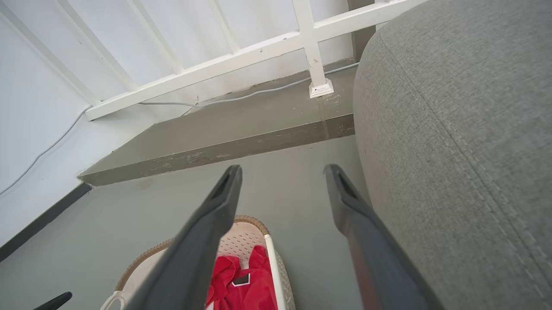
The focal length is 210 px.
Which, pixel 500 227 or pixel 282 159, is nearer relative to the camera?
pixel 500 227

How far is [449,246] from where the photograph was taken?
0.371 ft

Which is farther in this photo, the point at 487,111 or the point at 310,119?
the point at 310,119

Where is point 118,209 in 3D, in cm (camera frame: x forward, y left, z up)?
(71.6, 54.5, -19.2)

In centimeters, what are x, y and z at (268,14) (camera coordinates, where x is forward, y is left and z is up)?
(71.6, 2.4, 48.0)

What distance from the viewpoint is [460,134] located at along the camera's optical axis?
12.4 cm

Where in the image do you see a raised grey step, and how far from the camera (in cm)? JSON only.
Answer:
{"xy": [215, 142], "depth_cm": 65.3}

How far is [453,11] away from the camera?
0.185 metres

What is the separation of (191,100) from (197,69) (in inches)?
12.99

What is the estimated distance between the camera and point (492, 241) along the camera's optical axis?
93mm

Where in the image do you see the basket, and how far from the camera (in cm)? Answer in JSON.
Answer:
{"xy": [235, 241], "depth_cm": 37.9}

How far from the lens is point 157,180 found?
752mm

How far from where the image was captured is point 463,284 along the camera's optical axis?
0.101 m

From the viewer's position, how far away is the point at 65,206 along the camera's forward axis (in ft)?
2.760

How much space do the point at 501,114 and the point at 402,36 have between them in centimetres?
14.3

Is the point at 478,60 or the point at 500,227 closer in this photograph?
the point at 500,227

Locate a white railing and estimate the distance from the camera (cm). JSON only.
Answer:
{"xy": [302, 34], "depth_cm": 52.9}

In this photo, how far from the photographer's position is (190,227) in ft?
0.239

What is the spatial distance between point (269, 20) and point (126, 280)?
0.815 m

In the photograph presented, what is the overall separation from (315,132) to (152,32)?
1.672 feet
